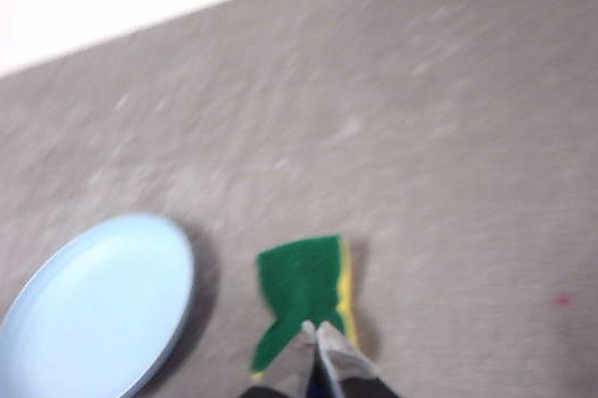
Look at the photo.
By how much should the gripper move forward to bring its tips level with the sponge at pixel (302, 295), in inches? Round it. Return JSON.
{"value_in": 7}
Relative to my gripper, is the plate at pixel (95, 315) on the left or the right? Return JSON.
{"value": "left"}
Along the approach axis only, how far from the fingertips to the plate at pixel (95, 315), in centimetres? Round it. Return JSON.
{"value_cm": 28}
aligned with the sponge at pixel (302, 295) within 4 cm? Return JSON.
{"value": false}
